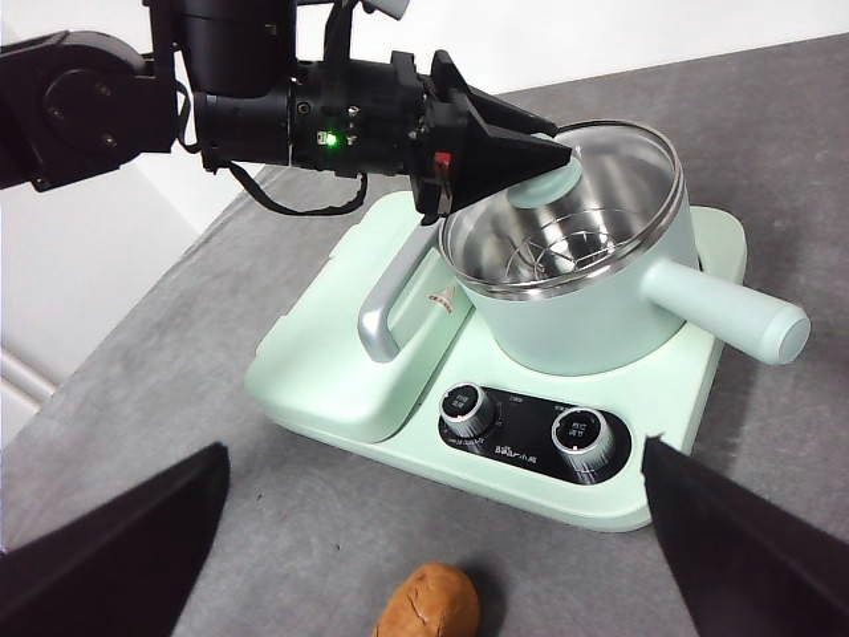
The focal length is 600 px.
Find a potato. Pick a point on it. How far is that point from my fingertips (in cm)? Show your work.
Where the fingertips would meet: pixel (440, 460), depth ~ 12.3 cm
Potato: pixel (427, 604), depth ~ 34.6 cm
Forward = object depth - fingertip depth = 34.6 - 12.3 = 22.3 cm
Right of the fingertips ~ -0.5 cm
Down from the fingertips ~ 13.7 cm
Distance = sqrt(forward**2 + right**2 + down**2) = sqrt(22.3**2 + (-0.5)**2 + 13.7**2) = 26.2 cm
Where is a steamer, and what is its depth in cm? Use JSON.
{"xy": [598, 320], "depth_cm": 35.6}
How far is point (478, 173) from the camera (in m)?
0.344
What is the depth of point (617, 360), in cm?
38.2
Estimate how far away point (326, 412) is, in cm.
43.7
